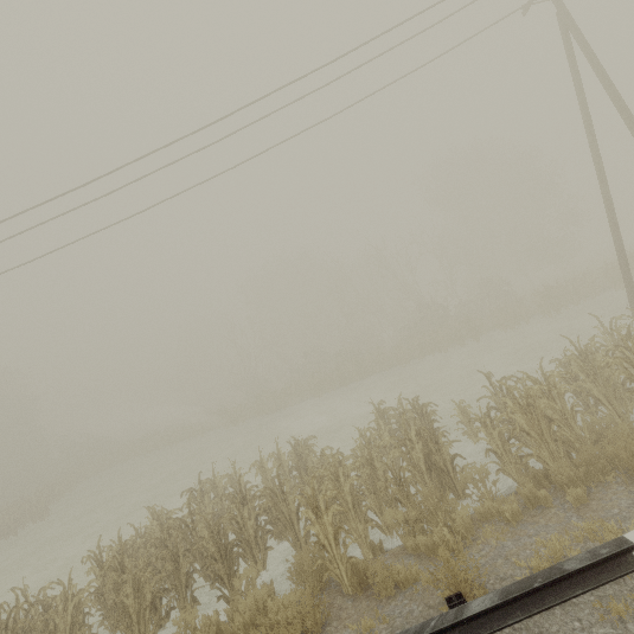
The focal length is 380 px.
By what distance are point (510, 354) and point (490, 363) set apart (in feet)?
3.49

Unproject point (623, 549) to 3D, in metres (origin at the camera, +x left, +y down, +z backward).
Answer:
(-2.87, 2.17, -3.85)

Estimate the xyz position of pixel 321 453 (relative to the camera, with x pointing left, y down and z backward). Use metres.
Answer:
(-0.09, 3.49, -10.01)

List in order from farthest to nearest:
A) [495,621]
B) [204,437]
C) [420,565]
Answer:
[204,437]
[420,565]
[495,621]

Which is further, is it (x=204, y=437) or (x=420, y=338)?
(x=204, y=437)

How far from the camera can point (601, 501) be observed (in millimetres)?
6029

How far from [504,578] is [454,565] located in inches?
33.9

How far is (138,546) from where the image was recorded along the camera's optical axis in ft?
31.7

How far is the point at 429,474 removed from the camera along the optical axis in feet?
27.3

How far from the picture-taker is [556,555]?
5.25 metres

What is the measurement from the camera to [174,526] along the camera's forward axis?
994 centimetres

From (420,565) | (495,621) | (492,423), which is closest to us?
(495,621)

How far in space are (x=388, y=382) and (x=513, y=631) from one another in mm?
21308

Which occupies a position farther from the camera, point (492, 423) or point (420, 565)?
point (492, 423)

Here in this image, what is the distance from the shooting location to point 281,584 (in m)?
7.94

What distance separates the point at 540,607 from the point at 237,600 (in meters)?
5.19

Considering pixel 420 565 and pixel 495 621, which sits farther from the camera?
pixel 420 565

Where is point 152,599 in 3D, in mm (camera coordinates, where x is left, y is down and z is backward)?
(3161, 5356, -7356)

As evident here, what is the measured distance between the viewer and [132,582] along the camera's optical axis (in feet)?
23.4

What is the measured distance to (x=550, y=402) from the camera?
6.87m
